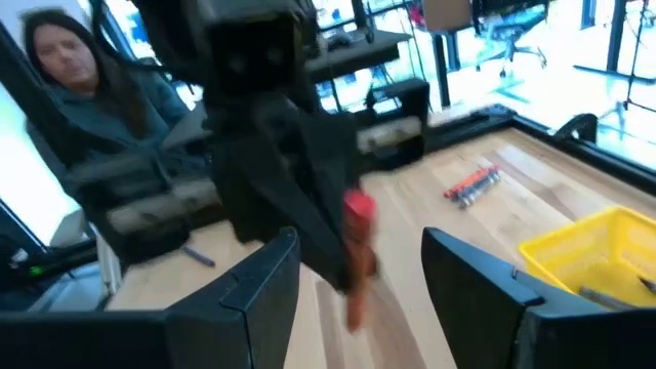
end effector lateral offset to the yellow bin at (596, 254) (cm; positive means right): 24.1
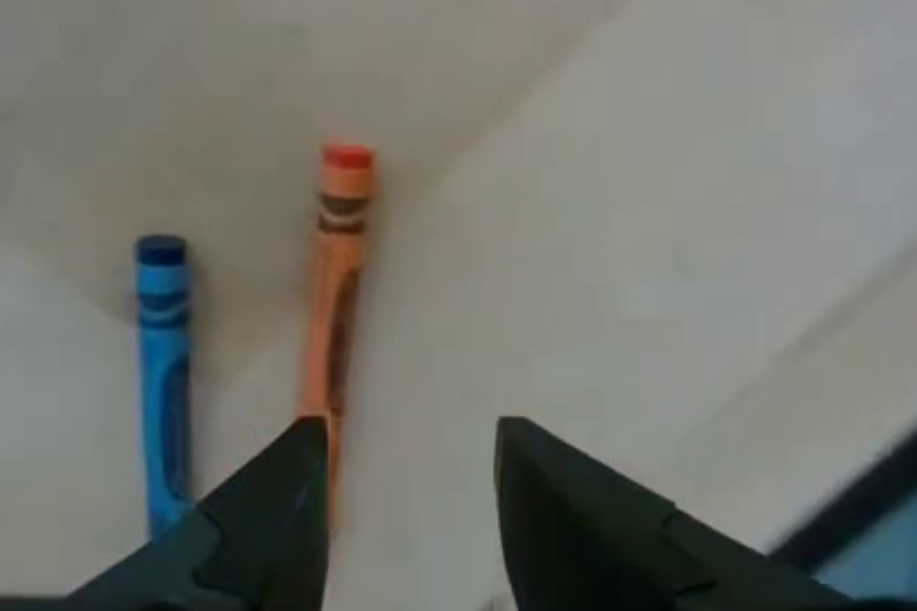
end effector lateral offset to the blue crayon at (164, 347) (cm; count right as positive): -4.3
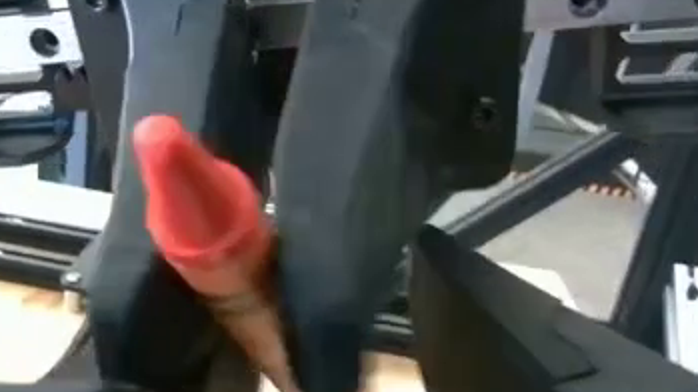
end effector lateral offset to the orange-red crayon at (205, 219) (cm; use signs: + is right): -1.7
